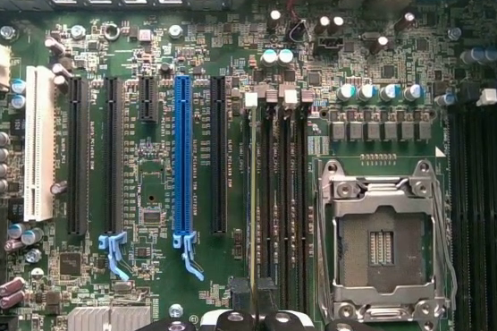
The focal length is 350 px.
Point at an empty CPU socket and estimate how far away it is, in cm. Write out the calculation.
Pixel: (383, 243)
Endpoints: (380, 176), (384, 322)
Size in pixels = sqrt((384 - 380)^2 + (322 - 176)^2) = 146 px
Real size: about 8.4 cm
Distance = focal length * real size / size in pixels = 350 * 8.4 / 146 = 20.1 cm
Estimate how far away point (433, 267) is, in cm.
20.5
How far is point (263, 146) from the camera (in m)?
0.208
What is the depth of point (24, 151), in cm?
20.6
